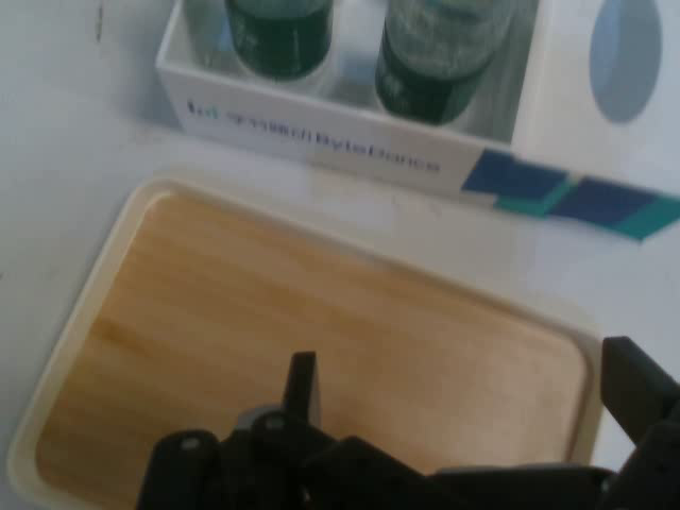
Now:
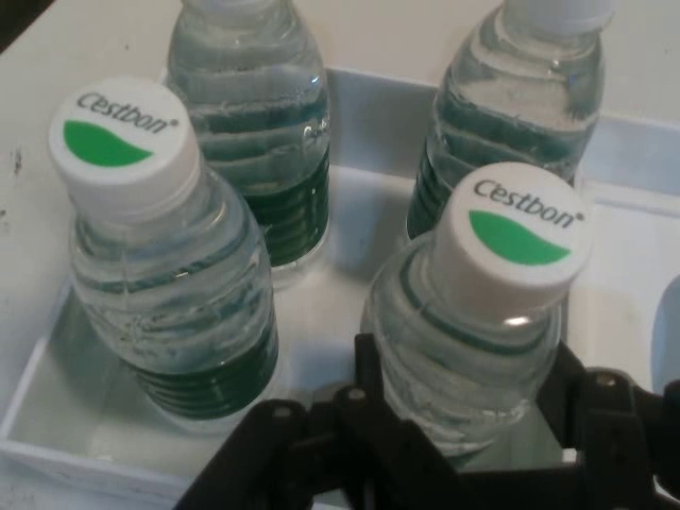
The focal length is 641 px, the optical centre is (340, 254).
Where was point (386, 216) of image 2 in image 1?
out of view
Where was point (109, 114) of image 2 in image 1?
out of view
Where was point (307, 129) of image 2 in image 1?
out of view
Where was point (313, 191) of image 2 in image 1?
out of view
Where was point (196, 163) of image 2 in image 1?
out of view
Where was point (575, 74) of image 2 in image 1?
out of view
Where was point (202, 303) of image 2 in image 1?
out of view
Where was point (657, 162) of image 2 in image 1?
out of view
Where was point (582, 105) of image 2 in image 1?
out of view
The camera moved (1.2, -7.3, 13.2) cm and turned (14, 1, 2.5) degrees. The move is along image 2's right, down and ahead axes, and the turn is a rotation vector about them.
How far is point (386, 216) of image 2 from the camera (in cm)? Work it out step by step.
Same point in image 1: out of view, so can't triangulate
Estimated depth ≈ 35.7 cm
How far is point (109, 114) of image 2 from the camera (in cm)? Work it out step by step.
Same point in image 1: out of view, so can't triangulate
Estimated depth ≈ 14.7 cm
